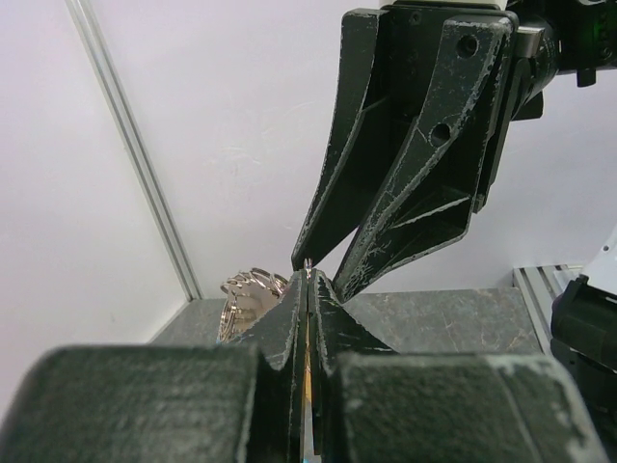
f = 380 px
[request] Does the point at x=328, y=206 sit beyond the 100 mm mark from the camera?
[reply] Yes
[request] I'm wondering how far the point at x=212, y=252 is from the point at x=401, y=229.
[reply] 762 mm
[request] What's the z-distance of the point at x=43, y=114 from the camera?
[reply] 636 mm
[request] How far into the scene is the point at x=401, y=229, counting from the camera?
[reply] 177 mm
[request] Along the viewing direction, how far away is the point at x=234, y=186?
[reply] 798 mm
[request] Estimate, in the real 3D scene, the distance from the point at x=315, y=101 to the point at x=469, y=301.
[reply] 449 mm
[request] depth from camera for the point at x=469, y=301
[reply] 662 mm
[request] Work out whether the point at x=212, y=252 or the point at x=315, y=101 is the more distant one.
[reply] The point at x=212, y=252
